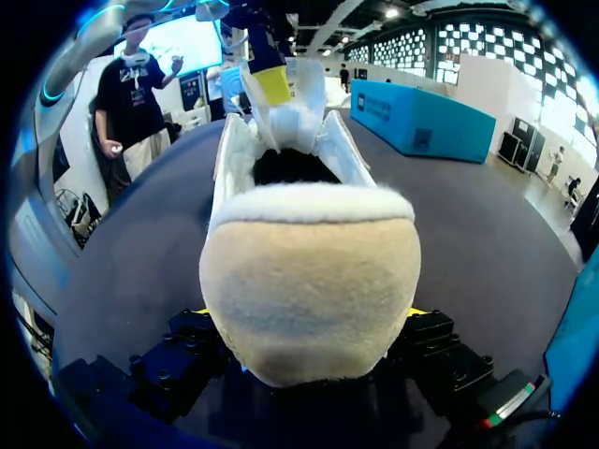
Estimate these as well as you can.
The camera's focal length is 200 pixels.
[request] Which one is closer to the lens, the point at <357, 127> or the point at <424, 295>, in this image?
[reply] point at <424, 295>
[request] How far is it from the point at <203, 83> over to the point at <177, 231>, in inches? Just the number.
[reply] 140.9
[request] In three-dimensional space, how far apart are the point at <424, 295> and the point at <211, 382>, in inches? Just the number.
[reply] 6.9
